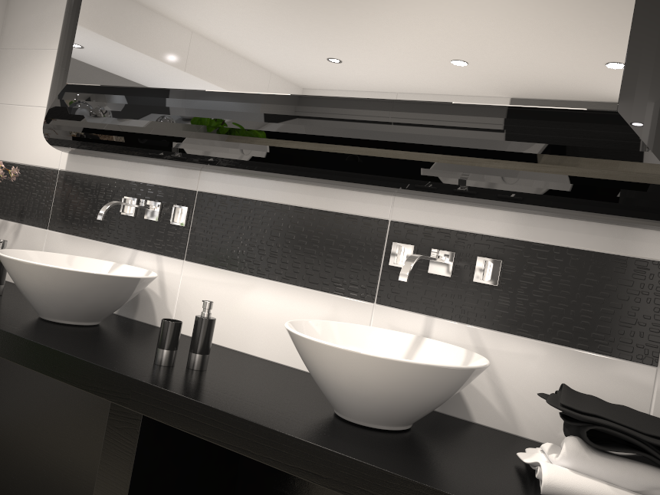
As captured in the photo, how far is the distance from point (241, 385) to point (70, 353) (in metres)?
0.51

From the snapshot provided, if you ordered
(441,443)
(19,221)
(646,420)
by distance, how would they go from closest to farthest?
(646,420) → (441,443) → (19,221)

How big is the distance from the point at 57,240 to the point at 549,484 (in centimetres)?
242

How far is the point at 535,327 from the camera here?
195cm

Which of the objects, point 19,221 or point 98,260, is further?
point 19,221

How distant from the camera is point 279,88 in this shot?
2.18 m

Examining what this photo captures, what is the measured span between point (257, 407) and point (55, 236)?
1.75m

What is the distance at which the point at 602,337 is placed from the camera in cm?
186

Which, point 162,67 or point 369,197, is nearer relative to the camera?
point 369,197

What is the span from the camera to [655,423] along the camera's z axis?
1.57 m

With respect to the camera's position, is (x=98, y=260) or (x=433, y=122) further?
(x=98, y=260)

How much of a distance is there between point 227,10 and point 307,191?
0.68 metres

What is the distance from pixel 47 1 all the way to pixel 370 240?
7.10 ft

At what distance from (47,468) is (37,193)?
125 centimetres

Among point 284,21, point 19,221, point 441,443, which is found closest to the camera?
point 441,443

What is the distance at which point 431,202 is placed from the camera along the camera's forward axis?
2.15m

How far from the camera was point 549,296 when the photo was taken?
1.94 metres

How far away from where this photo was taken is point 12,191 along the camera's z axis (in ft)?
10.8

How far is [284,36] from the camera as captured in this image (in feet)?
7.18

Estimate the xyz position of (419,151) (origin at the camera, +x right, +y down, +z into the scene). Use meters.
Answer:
(0.26, -0.28, 1.94)

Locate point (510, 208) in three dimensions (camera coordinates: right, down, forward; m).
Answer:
(0.53, -0.11, 1.97)

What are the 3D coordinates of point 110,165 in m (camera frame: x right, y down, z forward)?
(-0.95, -0.35, 2.94)

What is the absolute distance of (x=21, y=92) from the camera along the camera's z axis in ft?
10.9
